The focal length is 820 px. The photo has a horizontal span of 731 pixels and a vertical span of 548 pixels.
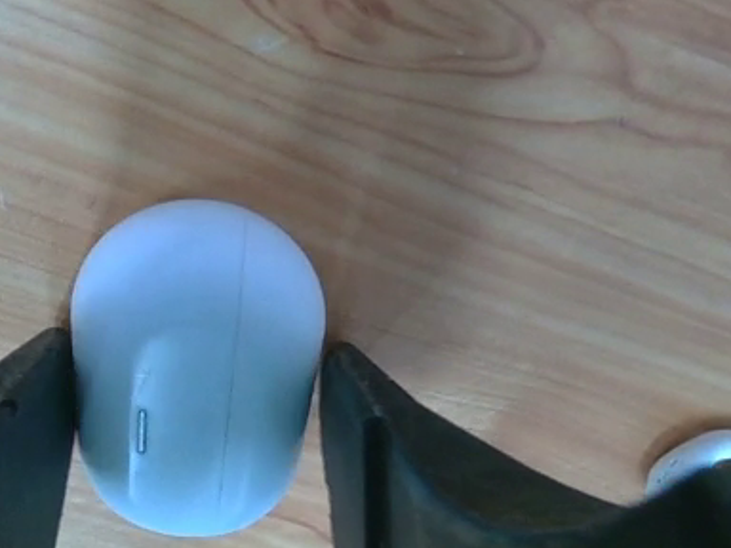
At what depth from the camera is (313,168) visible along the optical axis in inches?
5.04

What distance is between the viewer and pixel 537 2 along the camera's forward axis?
4.58 inches

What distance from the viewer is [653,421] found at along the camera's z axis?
17.0cm

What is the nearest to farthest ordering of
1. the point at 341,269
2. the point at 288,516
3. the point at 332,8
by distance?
1. the point at 332,8
2. the point at 341,269
3. the point at 288,516

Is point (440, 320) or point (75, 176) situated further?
point (440, 320)

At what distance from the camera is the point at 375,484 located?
9.0 centimetres

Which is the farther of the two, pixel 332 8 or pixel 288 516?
pixel 288 516

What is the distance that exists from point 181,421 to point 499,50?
0.239ft

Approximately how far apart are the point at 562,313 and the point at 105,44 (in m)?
0.09

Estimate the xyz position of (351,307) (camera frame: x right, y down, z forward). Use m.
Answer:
(-0.003, 0.006, 0.145)

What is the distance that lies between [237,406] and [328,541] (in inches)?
2.78

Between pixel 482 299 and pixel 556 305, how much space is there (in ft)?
0.04

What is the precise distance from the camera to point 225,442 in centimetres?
12.9

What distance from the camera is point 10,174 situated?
0.12 meters

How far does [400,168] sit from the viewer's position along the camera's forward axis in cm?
13.0

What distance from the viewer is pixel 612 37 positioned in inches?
4.75

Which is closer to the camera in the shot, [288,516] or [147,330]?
[147,330]

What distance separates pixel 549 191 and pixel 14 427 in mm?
88

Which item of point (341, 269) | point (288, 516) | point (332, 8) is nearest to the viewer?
point (332, 8)

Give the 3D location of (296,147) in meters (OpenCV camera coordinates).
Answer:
(-0.011, -0.019, 0.125)

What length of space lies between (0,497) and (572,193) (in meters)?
0.10

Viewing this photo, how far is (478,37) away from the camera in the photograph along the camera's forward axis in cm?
11.8

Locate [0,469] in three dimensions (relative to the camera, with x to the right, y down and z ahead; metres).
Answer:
(-0.044, 0.024, 0.094)
